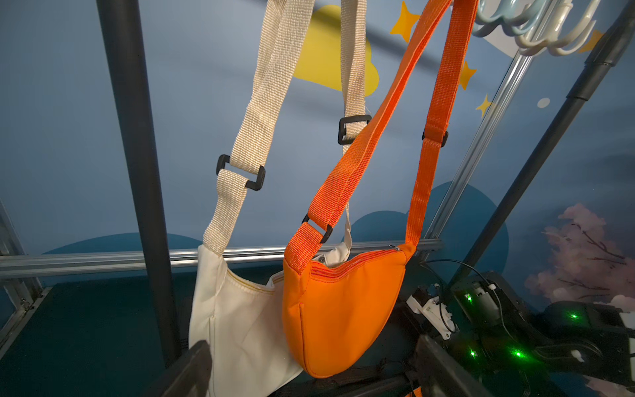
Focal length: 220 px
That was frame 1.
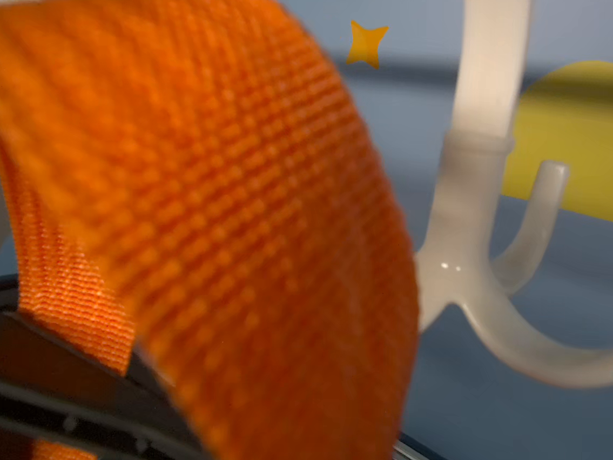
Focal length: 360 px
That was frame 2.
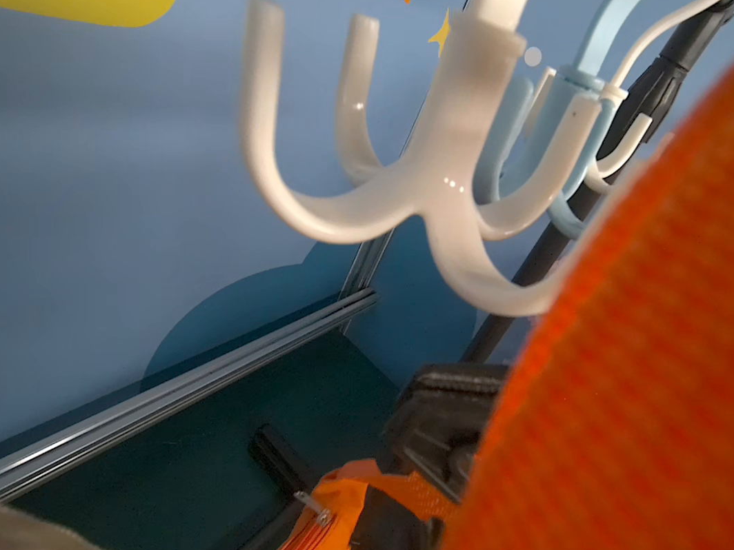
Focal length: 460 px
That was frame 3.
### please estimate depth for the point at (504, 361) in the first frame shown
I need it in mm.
314 mm

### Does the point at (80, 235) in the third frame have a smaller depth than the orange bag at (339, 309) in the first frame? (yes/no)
no

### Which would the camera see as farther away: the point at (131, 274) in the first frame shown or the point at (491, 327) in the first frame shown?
the point at (131, 274) in the first frame shown

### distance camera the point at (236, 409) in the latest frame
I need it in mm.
716 mm

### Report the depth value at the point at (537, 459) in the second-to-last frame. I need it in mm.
459 mm

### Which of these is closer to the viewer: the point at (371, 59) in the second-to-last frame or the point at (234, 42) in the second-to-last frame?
the point at (234, 42) in the second-to-last frame

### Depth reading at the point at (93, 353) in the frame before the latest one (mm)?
94 mm

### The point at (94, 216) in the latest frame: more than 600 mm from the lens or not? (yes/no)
no

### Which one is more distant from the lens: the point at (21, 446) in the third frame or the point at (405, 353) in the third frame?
the point at (405, 353) in the third frame

